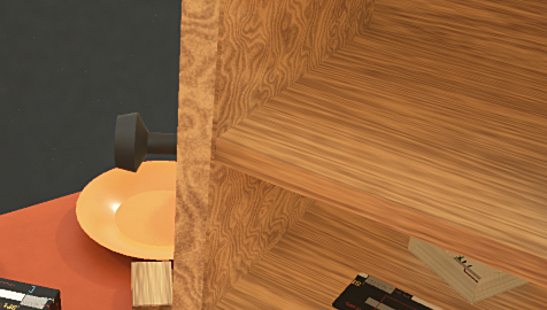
<question>From the camera, how far is the block at (x=152, y=291), in meters? Leave out the unit.</question>
<answer>0.584</answer>
<question>Between the spot at pixel (x=297, y=256) and the spot at pixel (x=178, y=295), which is nearer the lens?</question>
<answer>spot at pixel (x=178, y=295)</answer>
<question>Please report the distance between the lens and the spot at pixel (x=505, y=79). I need it in meters. Leave out the unit.</question>
<answer>0.612</answer>
